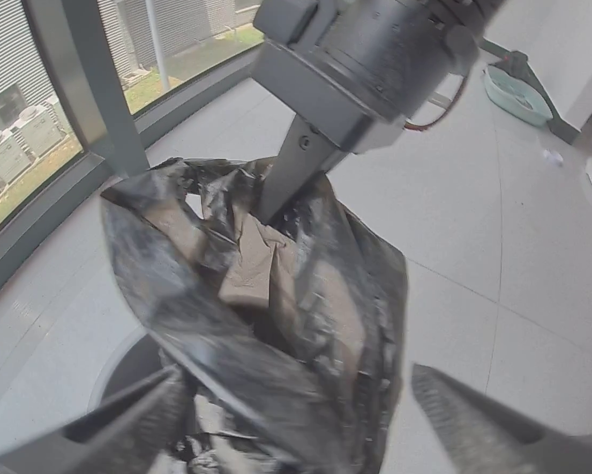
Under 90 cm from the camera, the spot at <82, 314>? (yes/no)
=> yes
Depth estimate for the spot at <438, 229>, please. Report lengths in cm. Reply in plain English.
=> From the lens, the spot at <438, 229> is about 61.1 cm away.
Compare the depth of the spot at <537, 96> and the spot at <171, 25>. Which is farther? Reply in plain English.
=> Of the spot at <537, 96> and the spot at <171, 25>, the one sitting further away is the spot at <537, 96>.
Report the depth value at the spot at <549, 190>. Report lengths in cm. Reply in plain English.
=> In camera coordinates, the spot at <549, 190> has a depth of 78.0 cm.
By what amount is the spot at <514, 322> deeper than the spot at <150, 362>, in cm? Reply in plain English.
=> Relative to the spot at <150, 362>, the spot at <514, 322> is further back by 29.2 cm.
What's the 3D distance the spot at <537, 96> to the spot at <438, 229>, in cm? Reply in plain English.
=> The 3D distance between the spot at <537, 96> and the spot at <438, 229> comes to 138.6 cm.
